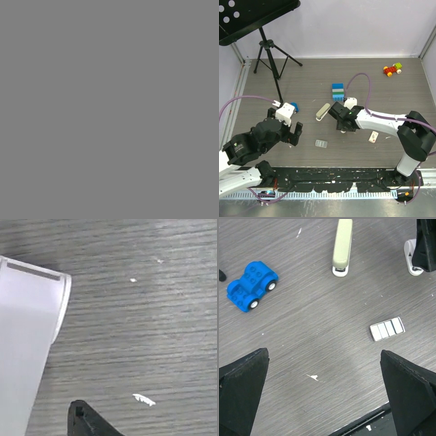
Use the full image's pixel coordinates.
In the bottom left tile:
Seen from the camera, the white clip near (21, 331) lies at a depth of 141 millimeters.
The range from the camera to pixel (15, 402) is 145 millimeters.
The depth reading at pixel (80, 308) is 167 millimeters.
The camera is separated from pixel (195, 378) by 184 millimeters.
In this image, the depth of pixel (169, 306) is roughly 173 millimeters.
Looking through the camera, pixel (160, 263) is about 168 millimeters away.
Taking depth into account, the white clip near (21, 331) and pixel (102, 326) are 40 millimeters apart.
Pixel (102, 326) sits 171 millimeters from the camera.
